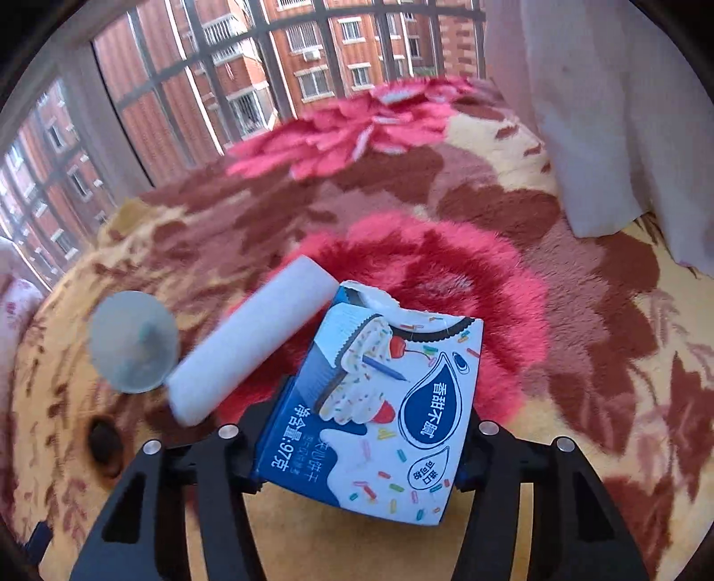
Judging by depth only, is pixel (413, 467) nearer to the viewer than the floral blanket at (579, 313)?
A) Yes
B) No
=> A
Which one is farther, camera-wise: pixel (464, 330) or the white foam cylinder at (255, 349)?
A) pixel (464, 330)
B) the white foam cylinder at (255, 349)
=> B
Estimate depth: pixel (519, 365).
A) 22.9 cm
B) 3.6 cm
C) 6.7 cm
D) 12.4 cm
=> D
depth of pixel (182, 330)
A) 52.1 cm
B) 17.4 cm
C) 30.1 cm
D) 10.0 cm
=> B
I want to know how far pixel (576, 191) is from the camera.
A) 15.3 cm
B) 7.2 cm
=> A
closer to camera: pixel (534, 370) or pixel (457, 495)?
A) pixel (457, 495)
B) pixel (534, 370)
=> A
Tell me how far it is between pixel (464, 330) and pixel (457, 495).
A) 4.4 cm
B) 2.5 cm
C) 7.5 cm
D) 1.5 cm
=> C
